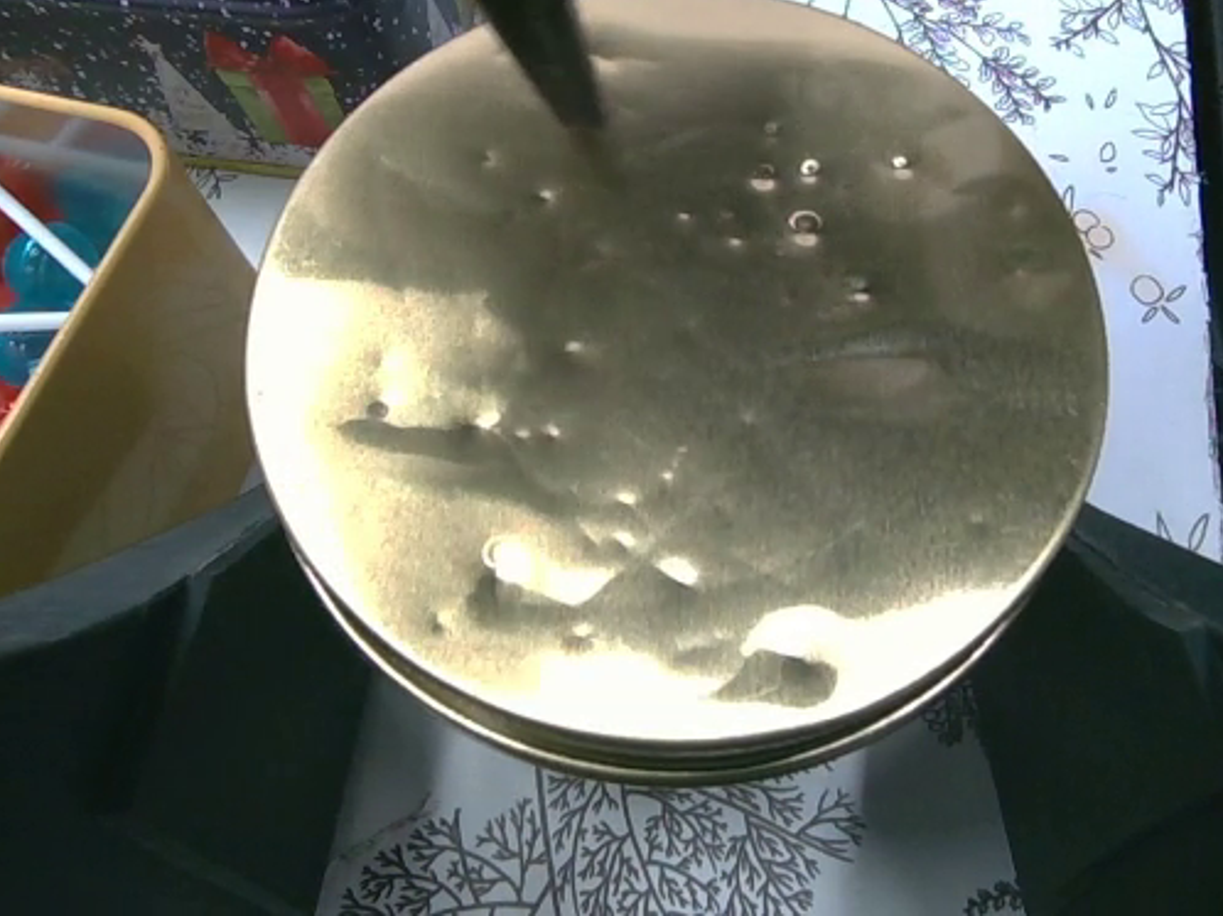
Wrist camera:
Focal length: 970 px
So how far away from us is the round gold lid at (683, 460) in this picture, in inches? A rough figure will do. The camera is 3 inches from the round gold lid at (683, 460).
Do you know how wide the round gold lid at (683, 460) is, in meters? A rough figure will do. Looks like 0.08 meters.
